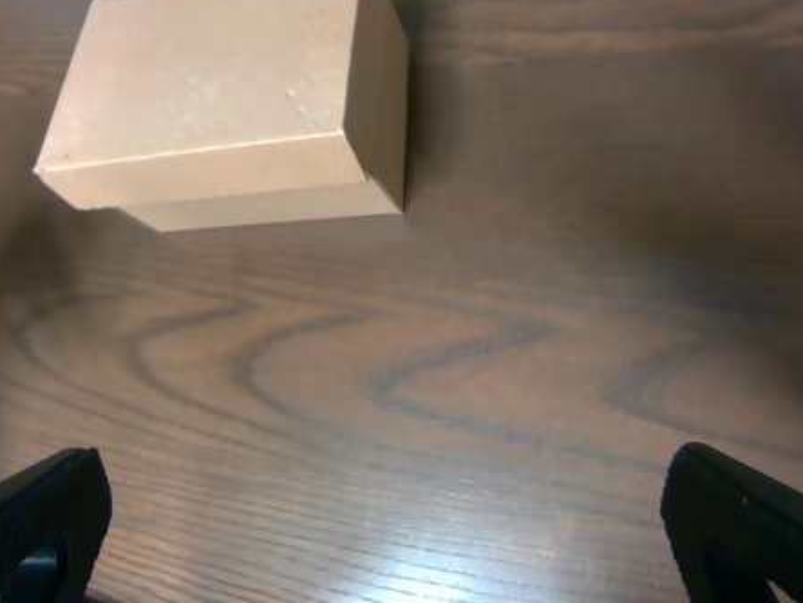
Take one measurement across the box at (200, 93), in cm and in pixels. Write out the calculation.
Physical size ≈ 21.4 cm
Edges: (59, 104), (405, 78)
Size in the image = √((405 − 59)² + (104 − 78)²) = 347 px
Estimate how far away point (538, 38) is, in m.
0.391
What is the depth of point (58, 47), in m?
0.542
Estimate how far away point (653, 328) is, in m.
0.319
